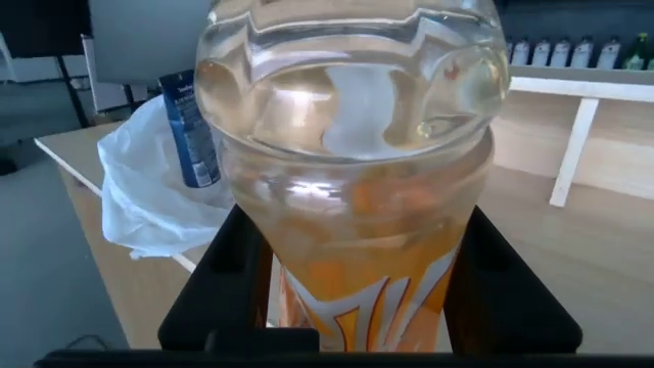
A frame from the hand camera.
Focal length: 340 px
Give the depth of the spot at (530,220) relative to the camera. 455 millimeters
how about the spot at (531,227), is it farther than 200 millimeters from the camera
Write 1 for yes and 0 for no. 1
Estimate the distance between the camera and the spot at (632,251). 388 millimeters
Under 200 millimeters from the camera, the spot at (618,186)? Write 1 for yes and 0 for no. 0
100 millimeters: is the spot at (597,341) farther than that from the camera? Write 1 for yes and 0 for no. 1
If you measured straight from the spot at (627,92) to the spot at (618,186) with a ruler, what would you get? 180 millimeters
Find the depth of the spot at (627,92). 386 millimeters
